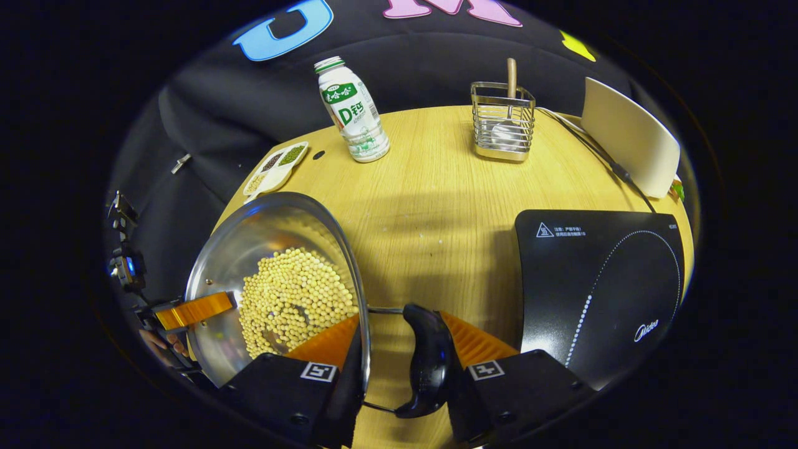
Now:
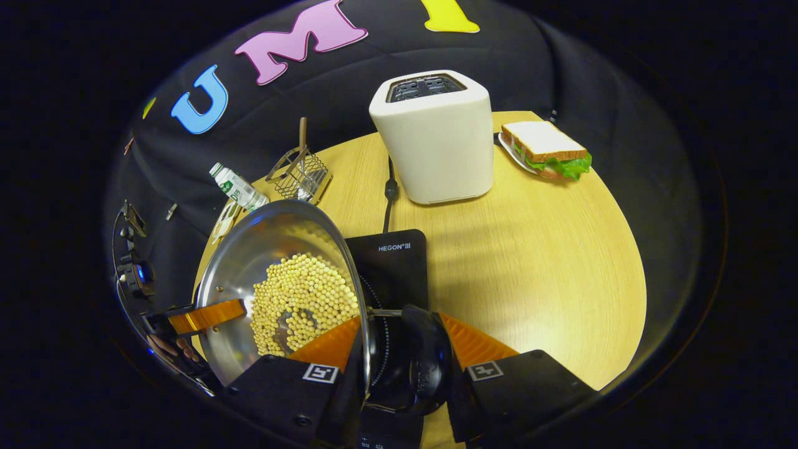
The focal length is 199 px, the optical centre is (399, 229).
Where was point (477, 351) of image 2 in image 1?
on the gripper
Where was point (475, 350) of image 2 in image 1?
on the gripper
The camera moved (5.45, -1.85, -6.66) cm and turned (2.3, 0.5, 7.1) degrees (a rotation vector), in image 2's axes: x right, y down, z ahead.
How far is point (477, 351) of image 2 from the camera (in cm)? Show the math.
Match in image 1: it moves with the camera, so can't triangulate
Depth ≈ 7.5 cm
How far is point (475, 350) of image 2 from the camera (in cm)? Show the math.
Match in image 1: it moves with the camera, so can't triangulate
Depth ≈ 7.6 cm
